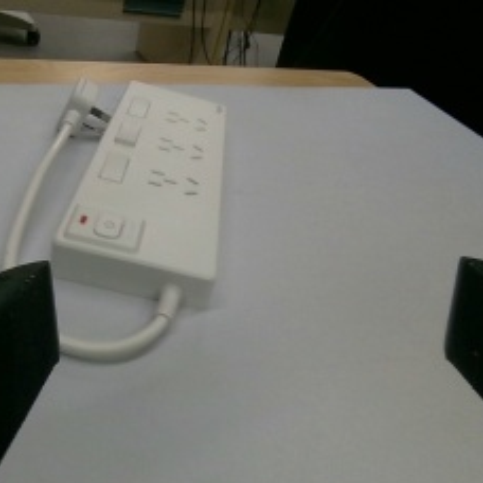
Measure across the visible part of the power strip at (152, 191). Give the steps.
Actual span ≈ 8.4 cm
Endpoints: (83, 176), (220, 207)
Apparent span = √((220 - 83)² + (207 - 176)²) = 140 px
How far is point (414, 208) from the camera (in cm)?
40.2
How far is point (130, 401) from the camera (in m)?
0.203
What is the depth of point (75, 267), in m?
0.237
